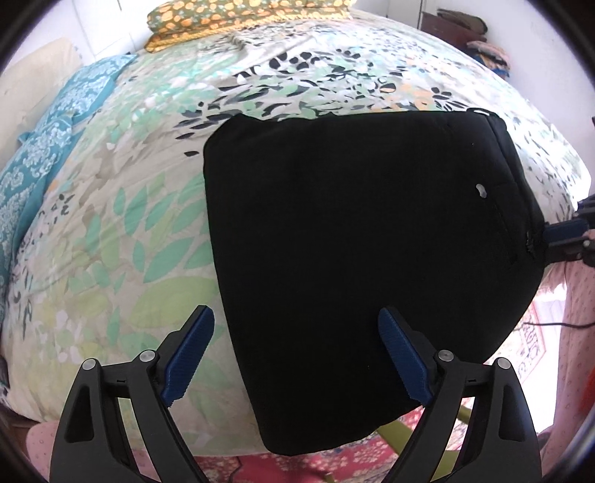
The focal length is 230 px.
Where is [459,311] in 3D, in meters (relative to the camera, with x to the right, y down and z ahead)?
(0.095, 0.038, 0.103)

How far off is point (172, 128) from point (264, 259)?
0.988 feet

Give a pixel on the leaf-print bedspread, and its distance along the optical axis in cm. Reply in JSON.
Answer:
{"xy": [123, 238], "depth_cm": 19.8}

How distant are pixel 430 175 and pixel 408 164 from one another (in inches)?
0.70

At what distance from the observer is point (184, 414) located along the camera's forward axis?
0.117 meters

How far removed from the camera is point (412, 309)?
0.361 feet

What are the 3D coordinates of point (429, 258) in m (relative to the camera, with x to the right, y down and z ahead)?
(0.079, 0.008, 0.118)

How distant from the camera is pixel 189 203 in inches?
8.13

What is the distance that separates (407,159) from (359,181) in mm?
43

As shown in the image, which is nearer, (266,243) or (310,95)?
(266,243)

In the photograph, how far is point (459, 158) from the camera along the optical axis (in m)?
0.139

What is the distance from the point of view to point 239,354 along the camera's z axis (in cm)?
12.1

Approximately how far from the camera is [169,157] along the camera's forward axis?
0.826 ft

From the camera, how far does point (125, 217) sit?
0.692 ft

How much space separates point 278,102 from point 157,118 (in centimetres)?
23.0

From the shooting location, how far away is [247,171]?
16.9 cm

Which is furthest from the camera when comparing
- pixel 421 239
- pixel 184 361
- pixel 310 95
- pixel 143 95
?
pixel 143 95

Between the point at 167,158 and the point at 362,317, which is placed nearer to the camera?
the point at 362,317
